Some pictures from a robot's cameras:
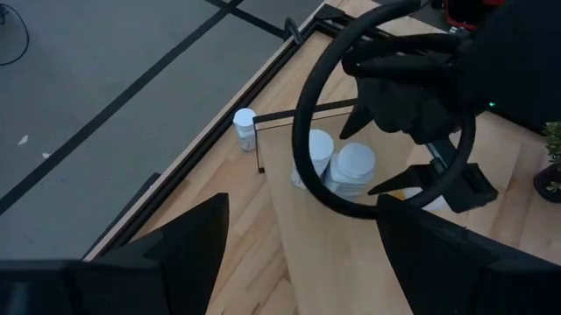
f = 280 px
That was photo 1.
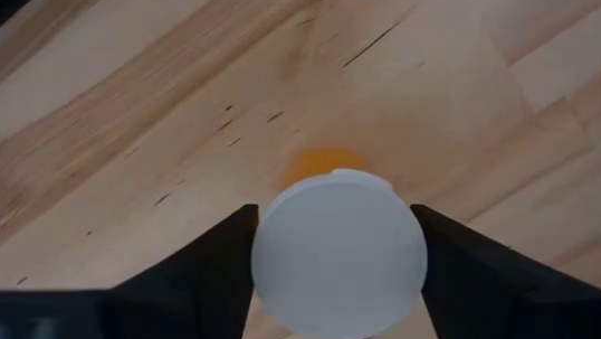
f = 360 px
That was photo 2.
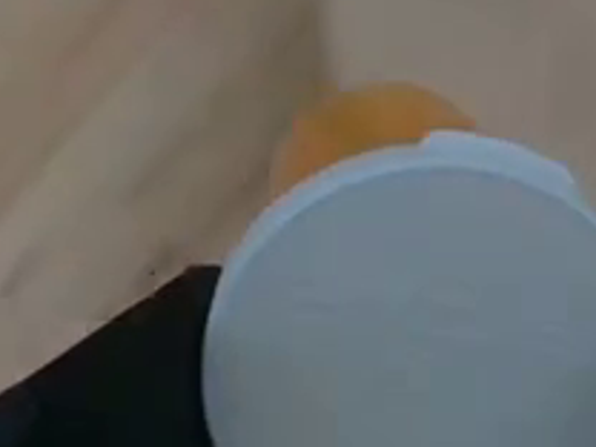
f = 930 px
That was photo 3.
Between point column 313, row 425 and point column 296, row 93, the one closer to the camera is point column 313, row 425.
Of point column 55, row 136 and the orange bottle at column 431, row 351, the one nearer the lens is the orange bottle at column 431, row 351.
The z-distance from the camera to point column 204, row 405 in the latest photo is 9 centimeters.
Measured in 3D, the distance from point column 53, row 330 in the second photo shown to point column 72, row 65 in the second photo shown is 14 centimeters.
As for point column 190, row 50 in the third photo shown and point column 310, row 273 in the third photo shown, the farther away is point column 190, row 50 in the third photo shown.
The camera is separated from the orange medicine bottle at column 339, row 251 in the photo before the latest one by 9 centimeters.
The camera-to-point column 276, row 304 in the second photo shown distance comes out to 9 centimeters.
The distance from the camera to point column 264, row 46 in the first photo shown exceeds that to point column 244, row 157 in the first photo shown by 126 centimeters.
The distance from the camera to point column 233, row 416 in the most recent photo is 9 centimeters.
